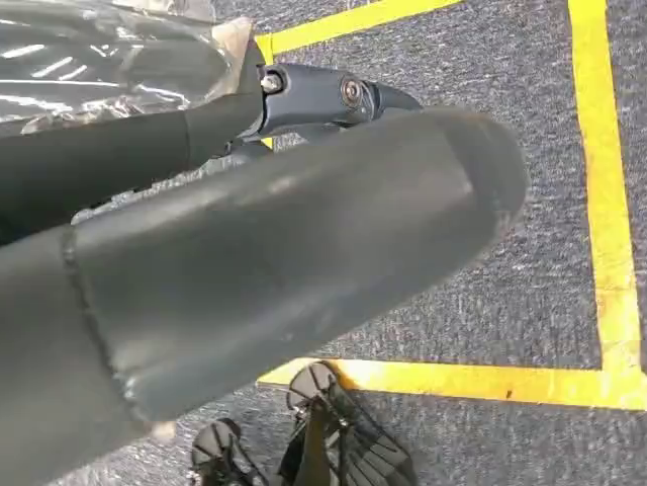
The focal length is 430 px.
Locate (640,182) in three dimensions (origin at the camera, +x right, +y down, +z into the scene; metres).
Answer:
(0.116, -0.022, 0.154)

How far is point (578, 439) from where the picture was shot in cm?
15.6

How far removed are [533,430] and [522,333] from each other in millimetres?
37

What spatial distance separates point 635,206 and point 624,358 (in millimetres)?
56

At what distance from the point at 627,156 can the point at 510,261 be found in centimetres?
5.7

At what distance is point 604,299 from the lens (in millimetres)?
156

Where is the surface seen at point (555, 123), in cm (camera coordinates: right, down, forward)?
(9.2, -4.7, 16.7)

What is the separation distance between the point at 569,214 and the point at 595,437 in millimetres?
83

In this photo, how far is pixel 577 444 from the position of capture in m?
0.156

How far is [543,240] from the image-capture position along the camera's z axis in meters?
0.166

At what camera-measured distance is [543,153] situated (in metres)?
0.168

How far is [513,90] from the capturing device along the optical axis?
17.5 centimetres

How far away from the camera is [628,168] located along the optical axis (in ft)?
0.512

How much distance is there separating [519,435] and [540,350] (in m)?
0.034

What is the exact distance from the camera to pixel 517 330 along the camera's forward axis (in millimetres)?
168

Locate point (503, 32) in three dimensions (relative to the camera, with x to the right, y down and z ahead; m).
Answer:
(0.075, -0.088, 0.178)

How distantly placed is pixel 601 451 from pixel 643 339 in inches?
1.71

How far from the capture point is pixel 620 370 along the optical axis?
6.00 inches
